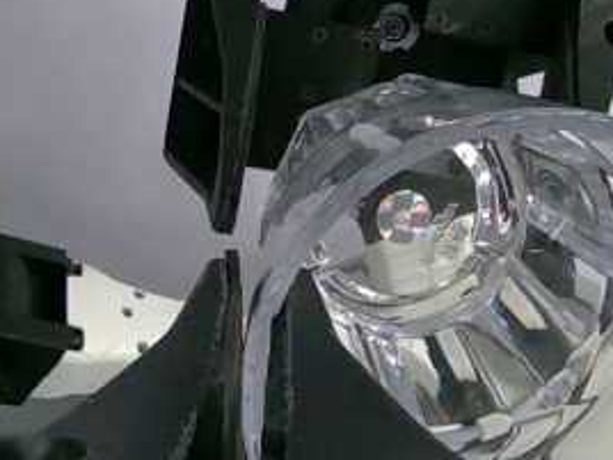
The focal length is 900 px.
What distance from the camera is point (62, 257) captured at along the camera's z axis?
0.500 metres

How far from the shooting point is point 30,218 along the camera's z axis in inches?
31.23

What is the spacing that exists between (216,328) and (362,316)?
79mm

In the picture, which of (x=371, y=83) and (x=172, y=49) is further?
(x=172, y=49)

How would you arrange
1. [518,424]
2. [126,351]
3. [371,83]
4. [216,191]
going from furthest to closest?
[126,351] > [371,83] > [216,191] > [518,424]

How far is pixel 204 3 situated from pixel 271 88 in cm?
3.4

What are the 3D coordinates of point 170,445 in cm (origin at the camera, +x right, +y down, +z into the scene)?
(-1.1, 1.8, 7.6)

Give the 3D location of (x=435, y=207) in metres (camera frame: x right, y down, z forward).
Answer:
(0.027, -0.005, 0.187)

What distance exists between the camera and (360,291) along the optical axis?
0.188 metres

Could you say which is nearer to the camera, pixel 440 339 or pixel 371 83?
pixel 440 339

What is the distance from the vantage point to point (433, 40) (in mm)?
279

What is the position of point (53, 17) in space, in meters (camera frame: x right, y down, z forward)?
(-0.200, -0.168, 0.696)

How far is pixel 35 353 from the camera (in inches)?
17.95

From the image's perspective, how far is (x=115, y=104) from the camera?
2.427ft

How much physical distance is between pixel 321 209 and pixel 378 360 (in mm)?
63

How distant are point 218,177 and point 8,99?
563mm

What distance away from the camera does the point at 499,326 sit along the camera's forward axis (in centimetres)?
18.3

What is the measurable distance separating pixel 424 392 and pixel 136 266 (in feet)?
2.214

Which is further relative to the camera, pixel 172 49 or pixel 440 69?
pixel 172 49

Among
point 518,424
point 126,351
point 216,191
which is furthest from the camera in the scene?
point 126,351

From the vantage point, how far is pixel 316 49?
0.273 m

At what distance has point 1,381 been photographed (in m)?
0.451

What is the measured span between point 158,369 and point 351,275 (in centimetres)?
9.5
